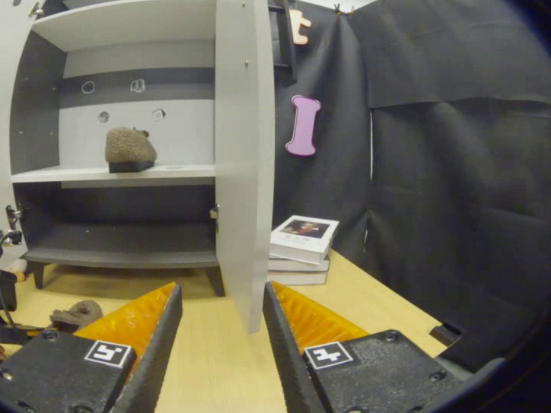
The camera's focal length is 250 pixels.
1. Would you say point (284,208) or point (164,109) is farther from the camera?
Point (284,208) is deeper.
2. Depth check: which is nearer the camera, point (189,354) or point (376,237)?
The closer one is point (189,354).
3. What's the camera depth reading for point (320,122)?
103 centimetres from the camera.
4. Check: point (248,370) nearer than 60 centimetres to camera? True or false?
True.
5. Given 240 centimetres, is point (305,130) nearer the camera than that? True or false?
True.
